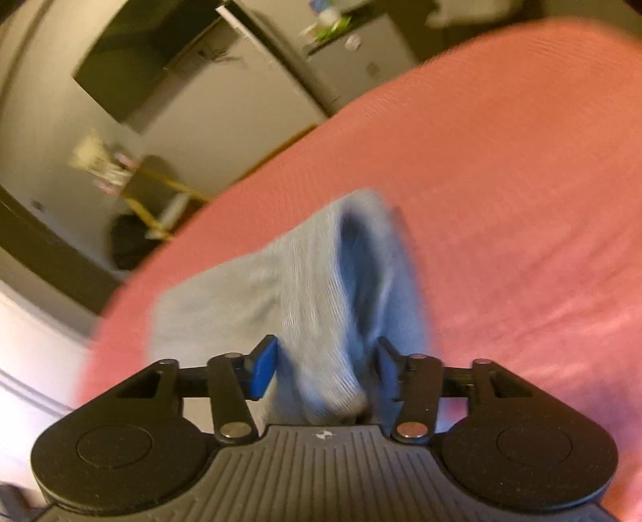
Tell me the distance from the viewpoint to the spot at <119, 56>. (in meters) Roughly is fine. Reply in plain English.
The distance between the lens and the spot at <119, 56> is 1.13 m.
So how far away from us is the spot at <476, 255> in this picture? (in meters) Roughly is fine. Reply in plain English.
In this image, the depth of the spot at <476, 255> is roughly 0.20 m.
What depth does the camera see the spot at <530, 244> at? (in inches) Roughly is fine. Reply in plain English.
In this image, the depth of the spot at <530, 244> is roughly 7 in.
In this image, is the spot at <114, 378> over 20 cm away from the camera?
yes
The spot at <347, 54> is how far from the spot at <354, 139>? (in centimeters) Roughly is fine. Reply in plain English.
Straight-line distance, the spot at <354, 139> to the spot at <347, 54>: 104 cm.
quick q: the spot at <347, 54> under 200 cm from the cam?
yes
